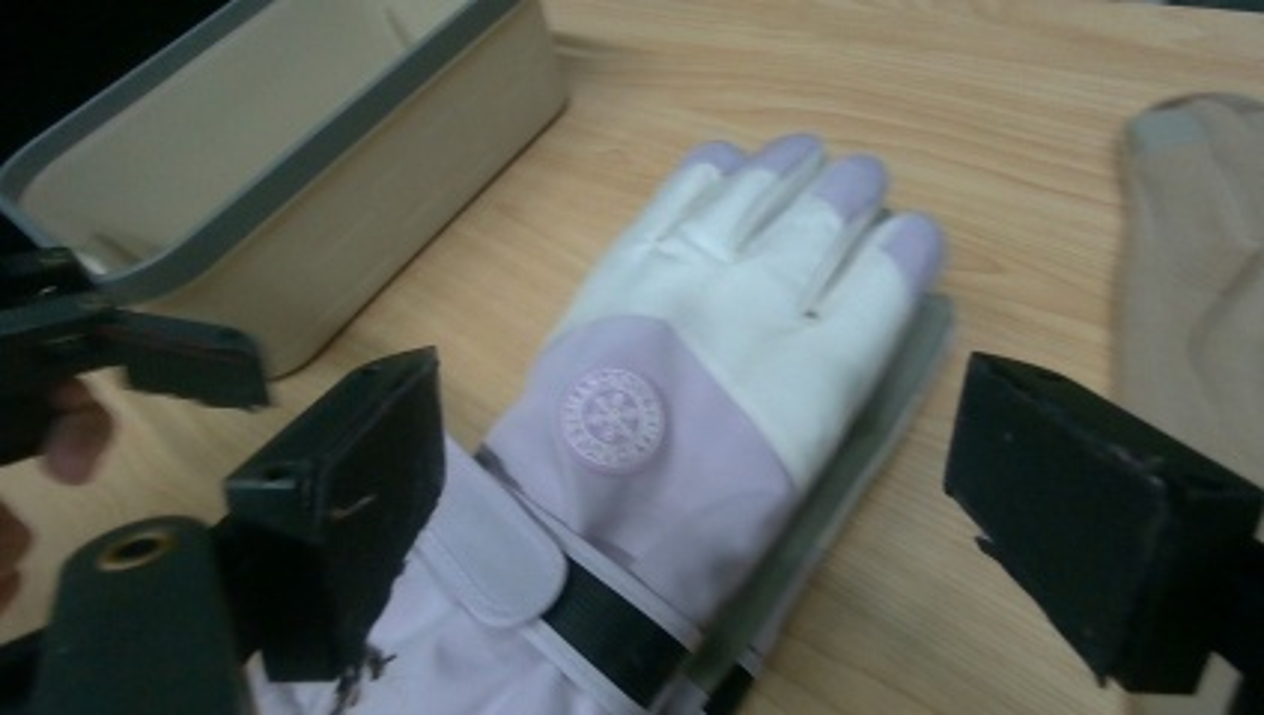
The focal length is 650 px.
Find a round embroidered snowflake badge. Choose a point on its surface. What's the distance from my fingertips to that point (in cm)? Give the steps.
Where the fingertips would meet: pixel (682, 394), depth ~ 11.2 cm
Round embroidered snowflake badge: pixel (612, 406), depth ~ 17.6 cm
Forward = object depth - fingertip depth = 17.6 - 11.2 = 6.4 cm
Right of the fingertips ~ -1.4 cm
Down from the fingertips ~ 0.7 cm
Straight-line distance = sqrt(forward**2 + right**2 + down**2) = sqrt(6.4**2 + (-1.4)**2 + 0.7**2) = 6.6 cm
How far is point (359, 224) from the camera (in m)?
0.31
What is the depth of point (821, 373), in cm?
17.6
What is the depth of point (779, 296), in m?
0.19
